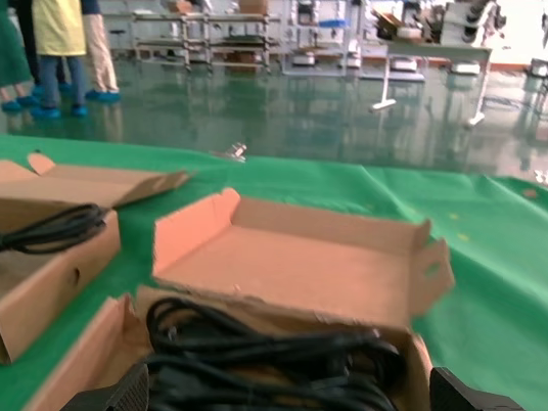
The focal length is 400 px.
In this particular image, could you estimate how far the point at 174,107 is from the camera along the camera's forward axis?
3808 millimetres

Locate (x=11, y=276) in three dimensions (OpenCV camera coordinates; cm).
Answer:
(-27.5, 7.5, 41.7)

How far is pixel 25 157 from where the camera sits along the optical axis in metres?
0.72

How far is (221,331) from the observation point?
31.7cm

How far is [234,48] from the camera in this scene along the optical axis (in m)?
5.17

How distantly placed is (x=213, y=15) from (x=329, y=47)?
58.99 inches

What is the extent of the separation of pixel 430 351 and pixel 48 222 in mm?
389

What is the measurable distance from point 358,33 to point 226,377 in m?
5.05

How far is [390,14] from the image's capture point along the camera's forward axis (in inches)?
122.71

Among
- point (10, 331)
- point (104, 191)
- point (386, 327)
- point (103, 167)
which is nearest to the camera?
point (386, 327)

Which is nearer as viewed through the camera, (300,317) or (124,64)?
(300,317)

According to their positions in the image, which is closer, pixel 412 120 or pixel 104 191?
pixel 104 191

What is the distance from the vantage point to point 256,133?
10.265 feet

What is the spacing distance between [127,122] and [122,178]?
3.05 metres

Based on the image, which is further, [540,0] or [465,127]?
[540,0]

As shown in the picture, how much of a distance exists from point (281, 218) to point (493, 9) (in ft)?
9.97

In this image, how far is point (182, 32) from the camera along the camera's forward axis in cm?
523.4

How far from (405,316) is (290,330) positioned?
0.09m

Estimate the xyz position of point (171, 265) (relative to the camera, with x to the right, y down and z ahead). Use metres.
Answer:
(-0.101, 0.059, 0.394)

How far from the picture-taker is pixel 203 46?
5.32 m

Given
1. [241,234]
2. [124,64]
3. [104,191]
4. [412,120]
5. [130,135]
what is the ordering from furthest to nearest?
[124,64] → [412,120] → [130,135] → [104,191] → [241,234]

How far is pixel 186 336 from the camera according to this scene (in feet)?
1.03

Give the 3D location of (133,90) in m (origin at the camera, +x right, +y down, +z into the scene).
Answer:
(-1.542, -1.262, 4.407)
